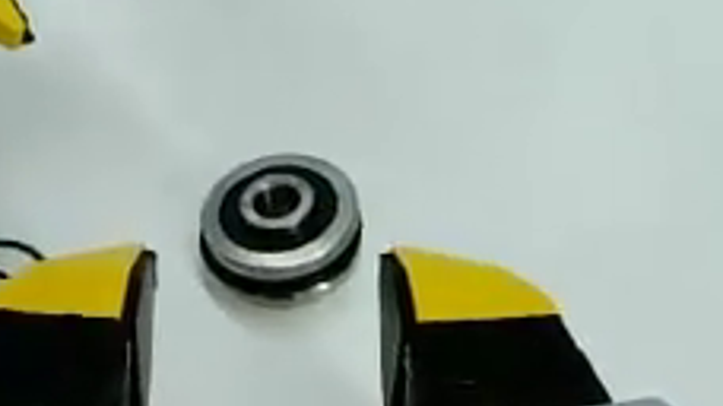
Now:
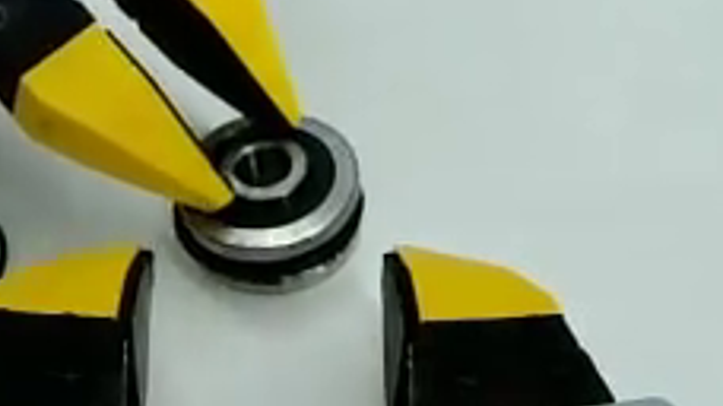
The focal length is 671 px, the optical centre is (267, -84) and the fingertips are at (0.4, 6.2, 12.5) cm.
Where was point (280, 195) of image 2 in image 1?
[290, 225]
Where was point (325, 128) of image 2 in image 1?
[329, 167]
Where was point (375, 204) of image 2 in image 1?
[372, 224]
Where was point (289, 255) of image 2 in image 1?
[296, 274]
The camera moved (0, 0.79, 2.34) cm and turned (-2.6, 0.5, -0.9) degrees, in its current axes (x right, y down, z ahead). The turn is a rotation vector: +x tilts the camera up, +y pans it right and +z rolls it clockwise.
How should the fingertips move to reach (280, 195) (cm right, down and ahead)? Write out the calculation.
Match in image 1: (290, 225)
Lens distortion: too large to triangulate
Depth ≈ 13.3 cm
Right of the camera ≈ 0.3 cm
Down from the camera ≈ 5.9 cm
Offset = (right, down, depth) - fingertips = (0.3, 5.9, 13.3) - (0.4, 6.2, 12.5) = (-0.1, -0.3, 0.8) cm
Between the fingers? maybe
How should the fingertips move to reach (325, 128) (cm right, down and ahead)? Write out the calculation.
Match in image 1: (329, 167)
Lens distortion: small
Corrected for the turn = (329, 167) rotated by (2.6, -0.5, 0.9) degrees = (319, 134)
Disparity in x = 319 - 325 = -6 px, too small to triangulate
Depth ≈ 15.1 cm
Right of the camera ≈ 1.3 cm
Down from the camera ≈ 5.0 cm
Offset = (right, down, depth) - fingertips = (1.3, 5.0, 15.1) - (0.4, 6.2, 12.5) = (0.9, -1.2, 2.6) cm
Between the fingers? no
